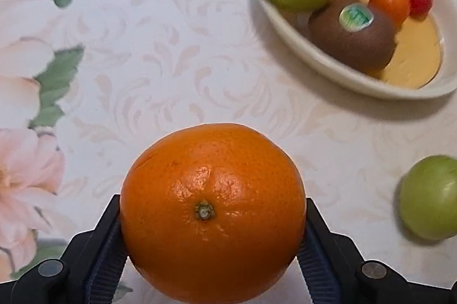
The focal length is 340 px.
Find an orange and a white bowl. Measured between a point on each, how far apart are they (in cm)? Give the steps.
Orange: pixel (214, 198), depth ≈ 8.5 cm
White bowl: pixel (452, 75), depth ≈ 21.9 cm
Gap across the image ≈ 19.2 cm
Depth gap = 21.9 − 8.5 = 13.4 cm
Total distance = √(gap across the image² + depth gap²) = √(19.2² + 13.4²) = 23.4 cm
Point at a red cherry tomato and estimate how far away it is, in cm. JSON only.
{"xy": [421, 0], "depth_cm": 25.7}
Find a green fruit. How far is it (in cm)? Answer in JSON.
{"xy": [439, 193], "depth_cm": 15.5}
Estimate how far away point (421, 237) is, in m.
0.170
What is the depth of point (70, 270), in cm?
7.2
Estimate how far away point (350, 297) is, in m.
0.065
